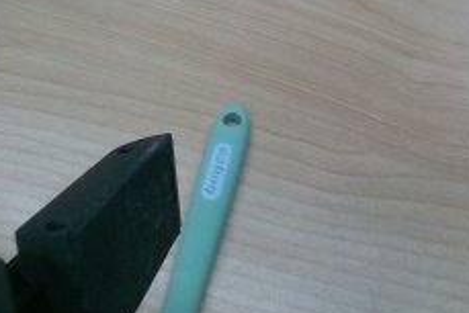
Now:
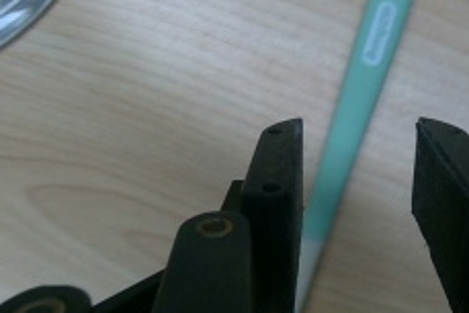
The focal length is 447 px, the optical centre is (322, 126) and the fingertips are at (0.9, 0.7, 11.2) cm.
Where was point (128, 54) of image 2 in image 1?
out of view
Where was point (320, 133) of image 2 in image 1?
[167, 276]
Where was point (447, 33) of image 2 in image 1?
[307, 174]
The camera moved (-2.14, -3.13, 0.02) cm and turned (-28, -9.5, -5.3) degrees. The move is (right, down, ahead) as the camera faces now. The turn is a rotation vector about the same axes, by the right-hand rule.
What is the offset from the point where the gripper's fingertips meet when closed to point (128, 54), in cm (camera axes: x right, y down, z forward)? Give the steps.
Match in image 1: out of view, so can't triangulate
Depth ≈ 16.4 cm
Right of the camera = (x - centre x) * depth / focal length = (128 - 322) * 16.4 / 447 = -7.1 cm
Down from the camera = (y - centre y) * depth / focal length = (54 - 126) * 16.4 / 447 = -2.6 cm
From the fingertips = (right, down, depth) - fingertips = (-7.1, -2.6, 16.4) - (0.9, 0.7, 11.2) = (-8.0, -3.3, 5.2) cm
Between the fingers? no
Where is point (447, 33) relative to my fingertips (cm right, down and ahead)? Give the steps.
Match in image 1: (307, 174)
Lens distortion: small
Corrected for the turn = (307, 174) rotated by (28, 9.5, 5.3) degrees = (391, -52)
Disparity in y = -52 - 33 = -85 px
Pixels from centre = -52 - 126 = -178 px
Depth = (focal length * move down - pixels from centre * move ahead) / disparity = (447 * (-3.13) - (-178) * 0.02) / (-85) = (-1399.11 - (-3.56)) / (-85) = -1395.55 / (-85) = 16.4 cm
Right of the camera = (x - centre x) * depth / focal length = (447 - 322) * 16.4 / 447 = 4.6 cm
Down from the camera = (y - centre y) * depth / focal length = (33 - 126) * 16.4 / 447 = -3.4 cm
From the fingertips = (right, down, depth) - fingertips = (4.6, -3.4, 16.4) - (0.9, 0.7, 11.2) = (3.7, -4.1, 5.2) cm
Between the fingers? no
